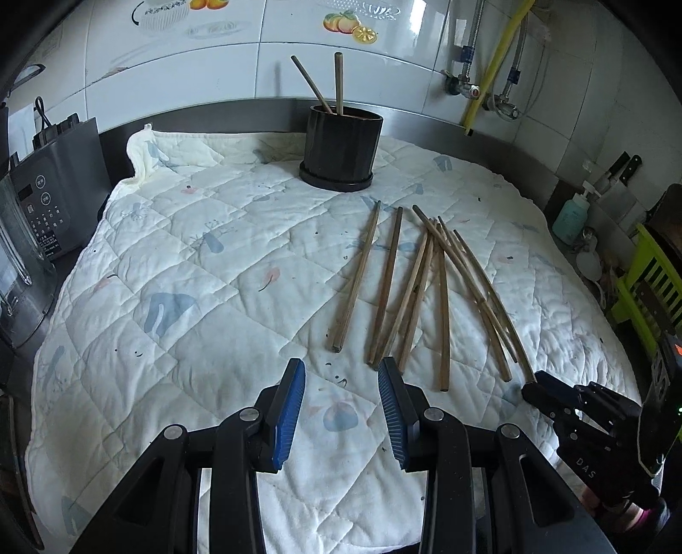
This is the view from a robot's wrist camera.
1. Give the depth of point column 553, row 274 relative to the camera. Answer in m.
Somewhere near 0.313 meters.
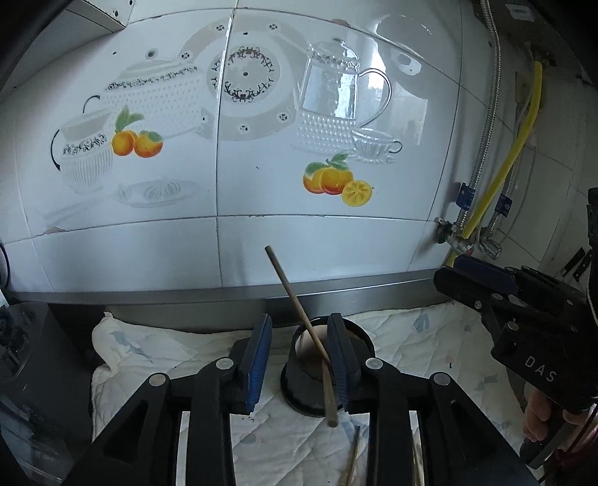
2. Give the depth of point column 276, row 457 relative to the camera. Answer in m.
Somewhere near 0.217 meters.
